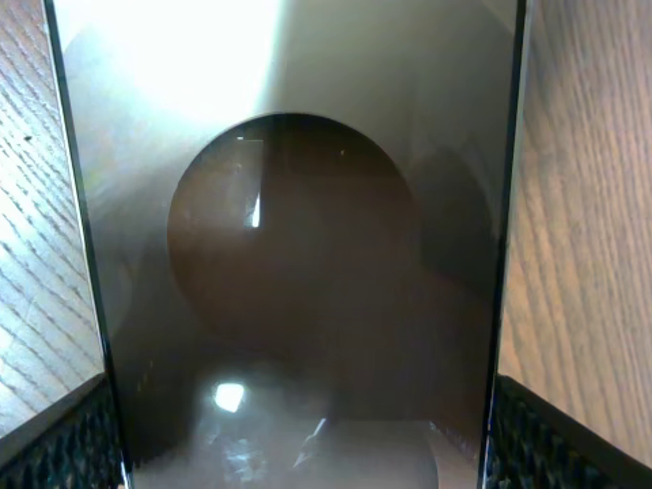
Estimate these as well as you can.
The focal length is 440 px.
Between point (376, 425) and point (637, 374), the nearer to the camera turns out to be point (376, 425).
From the lens, point (537, 424) is about 7.8 centimeters away.
Point (190, 299) appears at a camera distance of 8.5 centimeters.
The camera depth at point (321, 84) is 7.8 centimeters.
In this image, the depth of point (133, 280) is roughly 8.3 centimeters.
